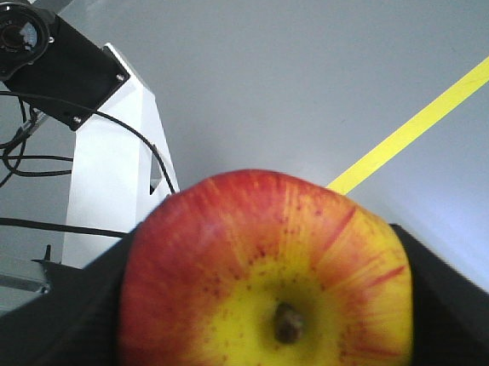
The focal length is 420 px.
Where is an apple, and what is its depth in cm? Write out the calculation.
Pixel: (258, 267)
Edge pixels: (126, 268), (409, 268)
Span in pixels = 409 - 126 = 283 px
Physical span ~ 6.1 cm
Distance from the camera = focal length * physical span / span in pixels = 420 * 6.1 / 283 = 9.1 cm
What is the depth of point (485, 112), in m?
1.139
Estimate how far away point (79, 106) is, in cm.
51.0
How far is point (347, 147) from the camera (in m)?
1.248
